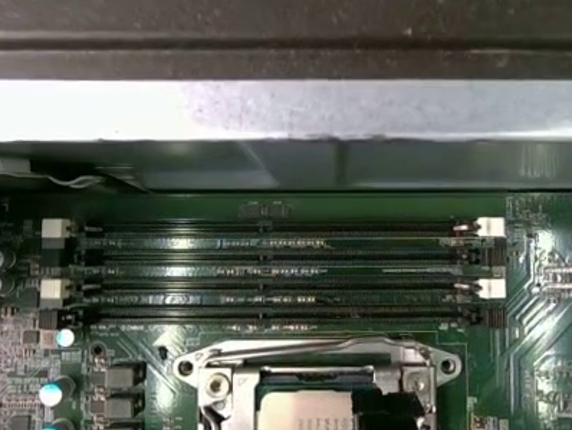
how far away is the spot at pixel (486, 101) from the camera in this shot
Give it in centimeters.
5.9 cm
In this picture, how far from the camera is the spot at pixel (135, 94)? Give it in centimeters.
6.3 cm
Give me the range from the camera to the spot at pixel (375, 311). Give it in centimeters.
20.3 cm
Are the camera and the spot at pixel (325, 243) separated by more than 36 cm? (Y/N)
N
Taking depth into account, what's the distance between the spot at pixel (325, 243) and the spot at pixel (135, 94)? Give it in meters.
0.149 m
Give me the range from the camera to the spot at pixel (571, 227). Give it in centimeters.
20.0 cm
